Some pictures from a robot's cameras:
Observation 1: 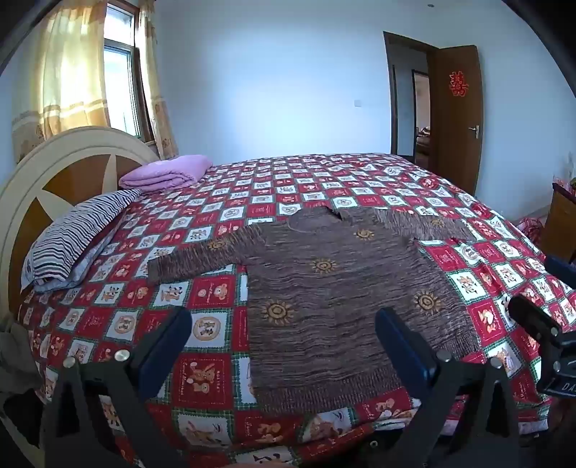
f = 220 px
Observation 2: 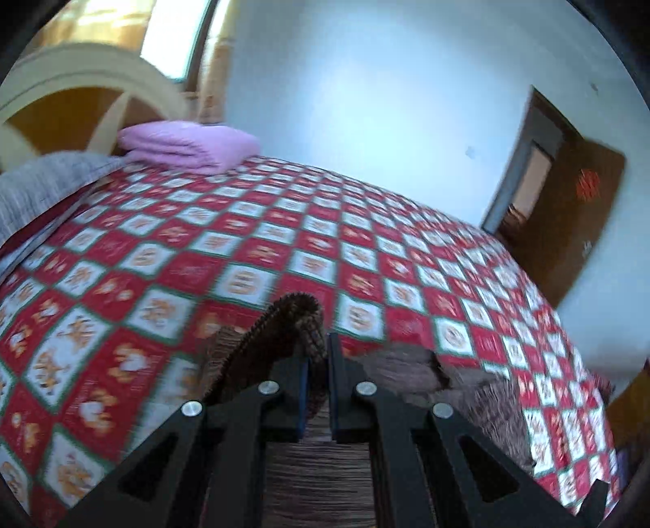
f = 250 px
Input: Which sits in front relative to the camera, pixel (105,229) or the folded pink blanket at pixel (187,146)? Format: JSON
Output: {"value": "pixel (105,229)"}
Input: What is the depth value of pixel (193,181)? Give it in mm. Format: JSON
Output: {"value_mm": 665}
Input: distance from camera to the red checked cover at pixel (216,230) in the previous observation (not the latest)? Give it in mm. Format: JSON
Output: {"value_mm": 642}
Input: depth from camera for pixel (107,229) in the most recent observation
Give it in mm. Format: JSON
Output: {"value_mm": 380}
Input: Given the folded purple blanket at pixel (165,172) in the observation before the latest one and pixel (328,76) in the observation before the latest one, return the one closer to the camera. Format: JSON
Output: {"value": "folded purple blanket at pixel (165,172) in the observation before the latest one"}
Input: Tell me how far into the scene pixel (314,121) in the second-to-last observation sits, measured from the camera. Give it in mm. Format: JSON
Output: {"value_mm": 2060}
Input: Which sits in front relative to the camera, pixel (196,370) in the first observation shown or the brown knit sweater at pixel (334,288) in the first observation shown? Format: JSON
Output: {"value": "pixel (196,370) in the first observation shown"}
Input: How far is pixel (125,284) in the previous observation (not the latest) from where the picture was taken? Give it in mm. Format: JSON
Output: {"value_mm": 437}
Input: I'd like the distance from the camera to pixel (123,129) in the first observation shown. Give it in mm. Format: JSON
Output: {"value_mm": 1233}
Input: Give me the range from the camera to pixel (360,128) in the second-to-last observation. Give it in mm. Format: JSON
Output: {"value_mm": 2126}
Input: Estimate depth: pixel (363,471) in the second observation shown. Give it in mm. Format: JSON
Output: {"value_mm": 197}
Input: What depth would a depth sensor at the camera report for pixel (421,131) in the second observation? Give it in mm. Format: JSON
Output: {"value_mm": 1605}
